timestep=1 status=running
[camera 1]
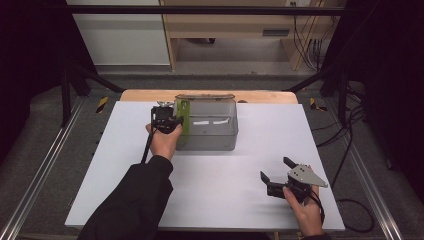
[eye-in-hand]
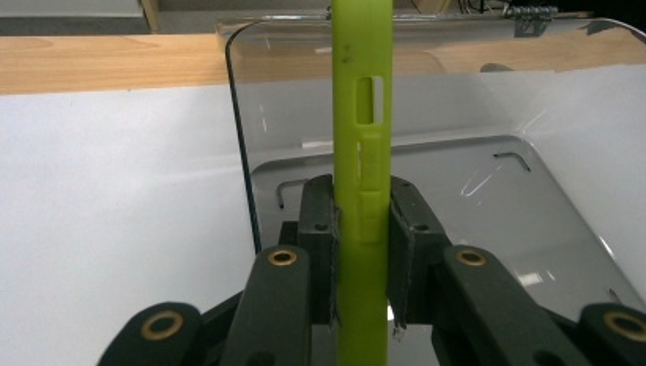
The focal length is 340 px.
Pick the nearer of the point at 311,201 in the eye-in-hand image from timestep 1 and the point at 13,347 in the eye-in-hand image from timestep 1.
The point at 311,201 in the eye-in-hand image from timestep 1, it seems.
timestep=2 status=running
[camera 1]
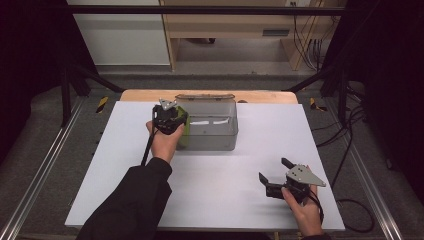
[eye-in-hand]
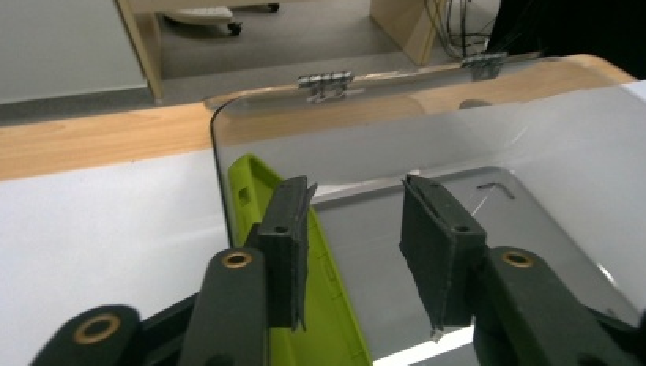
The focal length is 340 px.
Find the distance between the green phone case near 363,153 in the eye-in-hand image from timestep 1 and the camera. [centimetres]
Around 9.1 centimetres.
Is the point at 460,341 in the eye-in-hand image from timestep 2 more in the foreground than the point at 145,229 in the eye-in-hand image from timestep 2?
Yes.
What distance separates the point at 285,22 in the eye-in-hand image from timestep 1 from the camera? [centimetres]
Around 15.6 centimetres.
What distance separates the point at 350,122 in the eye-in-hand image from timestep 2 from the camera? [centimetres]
Around 20.7 centimetres.
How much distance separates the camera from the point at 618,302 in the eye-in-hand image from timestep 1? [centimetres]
It's about 20.4 centimetres away.
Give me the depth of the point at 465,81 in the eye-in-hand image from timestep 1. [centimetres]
Approximately 30.5 centimetres.
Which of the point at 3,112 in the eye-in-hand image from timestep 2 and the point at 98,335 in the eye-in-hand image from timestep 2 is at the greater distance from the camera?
the point at 3,112 in the eye-in-hand image from timestep 2
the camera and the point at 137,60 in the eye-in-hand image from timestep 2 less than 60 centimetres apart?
No.
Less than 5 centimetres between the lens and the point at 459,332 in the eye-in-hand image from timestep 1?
No.
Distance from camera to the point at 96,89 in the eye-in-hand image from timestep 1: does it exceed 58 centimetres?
No.
